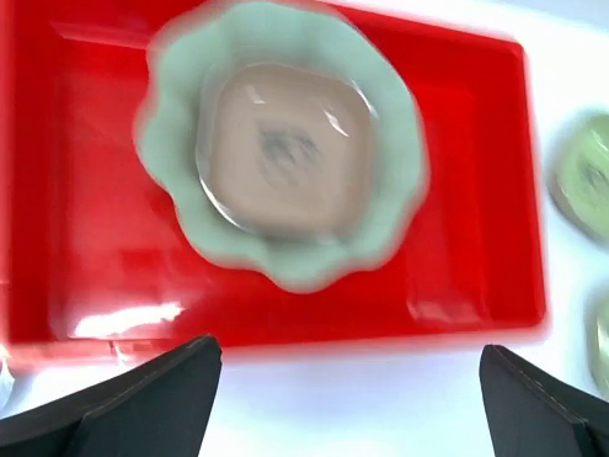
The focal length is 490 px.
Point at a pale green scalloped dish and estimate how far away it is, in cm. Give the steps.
Pixel: (263, 30)
Edge pixels: (138, 119), (426, 173)
Size in pixels = √((426 - 138)² + (173 - 119)²) = 293 px
Actual size ≈ 23.2 cm
Distance from the camera = focal length × actual size / size in pixels = 490 × 23.2 / 293 = 38.8 cm
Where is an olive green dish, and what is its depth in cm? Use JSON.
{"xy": [605, 187], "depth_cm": 58.9}
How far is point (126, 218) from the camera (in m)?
0.394
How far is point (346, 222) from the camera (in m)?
0.420
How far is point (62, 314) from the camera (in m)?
0.371
